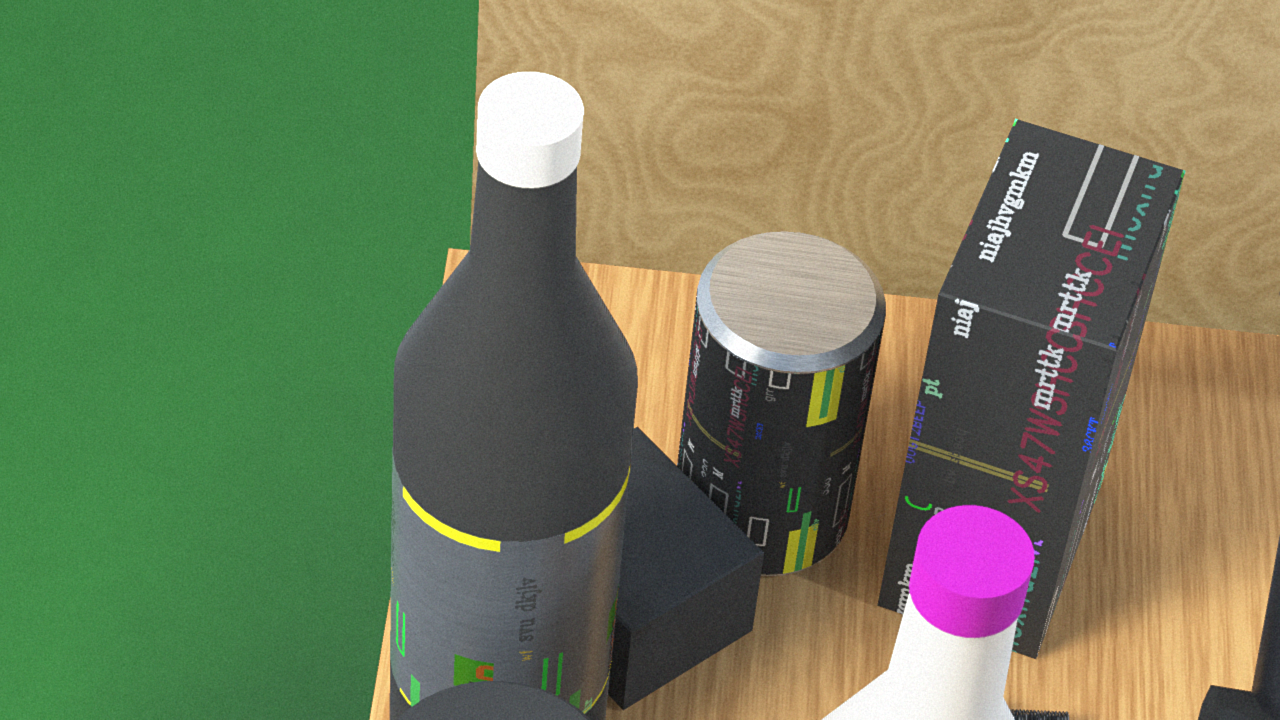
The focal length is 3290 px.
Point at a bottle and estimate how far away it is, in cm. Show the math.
Location: (512, 433)
Endpoints: (394, 394), (636, 399)
Size in pixels = √((636 - 394)² + (399 - 394)²) = 242 px
True size ≈ 7.4 cm
Distance from the camera = focal length · true size / size in pixels = 3290 · 7.4 / 242 = 100.6 cm
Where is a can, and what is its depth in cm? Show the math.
Location: (782, 390)
Endpoints: (749, 537), (803, 233)
Size in pixels = √((803 - 749)² + (537 - 233)²) = 309 px
True size ≈ 11.4 cm
Distance from the camera = focal length · true size / size in pixels = 3290 · 11.4 / 309 = 121.4 cm
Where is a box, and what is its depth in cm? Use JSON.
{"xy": [1034, 353], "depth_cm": 108.0}
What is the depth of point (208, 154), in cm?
230.5
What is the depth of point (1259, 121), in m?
1.50
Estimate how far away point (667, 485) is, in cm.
117.4
